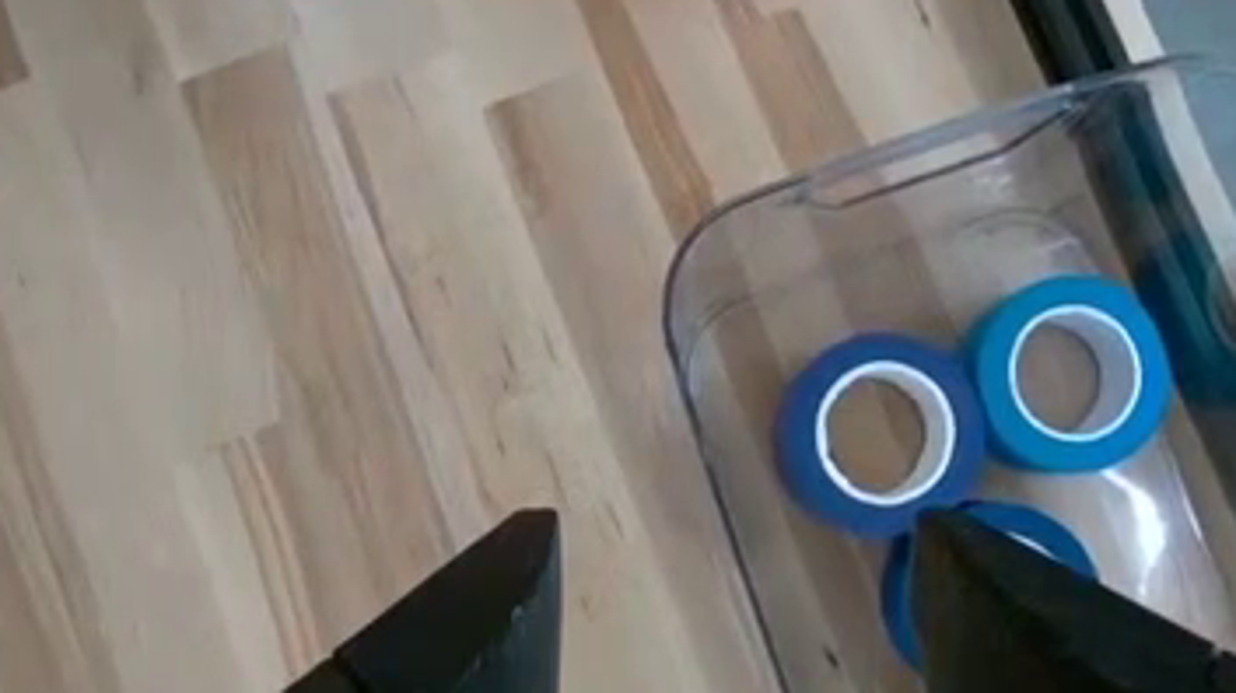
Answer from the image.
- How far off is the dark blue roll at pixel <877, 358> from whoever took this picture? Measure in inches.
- I'd say 13.7in.
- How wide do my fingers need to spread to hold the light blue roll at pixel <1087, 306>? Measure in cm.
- Close to 5.9cm.
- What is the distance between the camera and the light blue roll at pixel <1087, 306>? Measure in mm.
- Looks like 352mm.
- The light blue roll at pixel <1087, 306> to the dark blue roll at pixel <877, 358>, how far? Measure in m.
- 0.069m or so.
